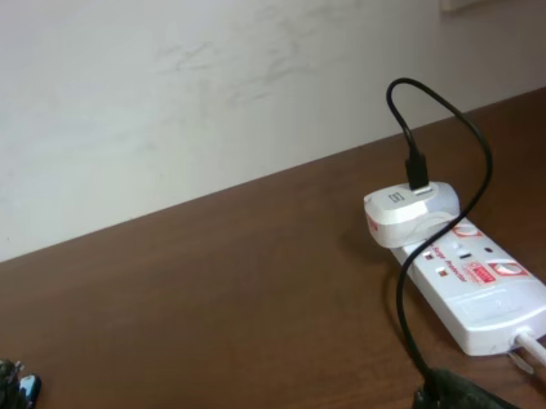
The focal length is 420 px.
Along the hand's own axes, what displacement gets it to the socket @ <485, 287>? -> right: 17.6 centimeters, then down: 8.0 centimeters, then forward: 16.9 centimeters
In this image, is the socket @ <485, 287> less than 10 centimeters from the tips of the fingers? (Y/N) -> N
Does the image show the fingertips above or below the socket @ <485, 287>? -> below
